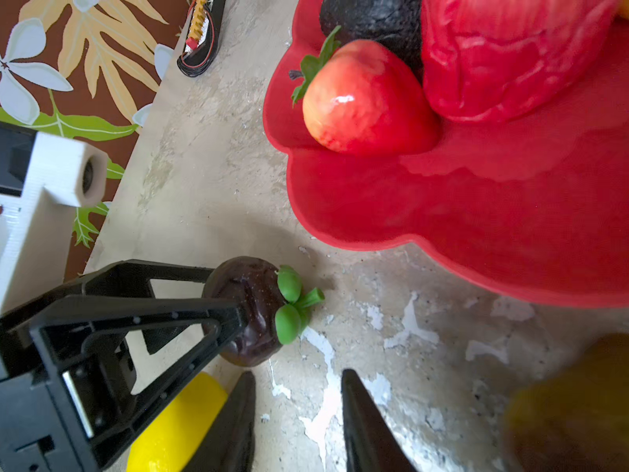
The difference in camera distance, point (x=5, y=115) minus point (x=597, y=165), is 0.246 metres.
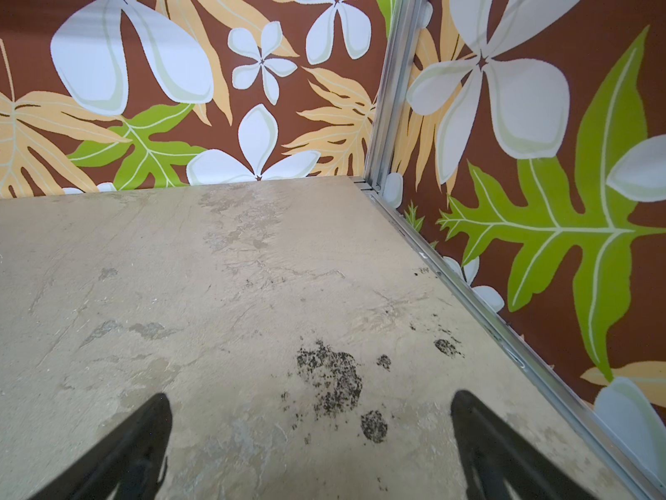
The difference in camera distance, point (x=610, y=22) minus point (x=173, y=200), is -0.151 metres.
